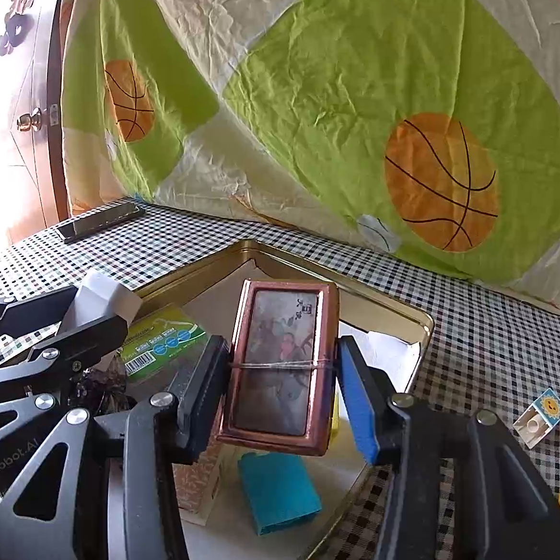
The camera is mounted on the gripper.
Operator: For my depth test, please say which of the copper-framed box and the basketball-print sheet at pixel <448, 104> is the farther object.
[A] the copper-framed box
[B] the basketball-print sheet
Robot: B
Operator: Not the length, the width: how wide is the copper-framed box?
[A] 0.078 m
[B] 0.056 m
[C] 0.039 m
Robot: C
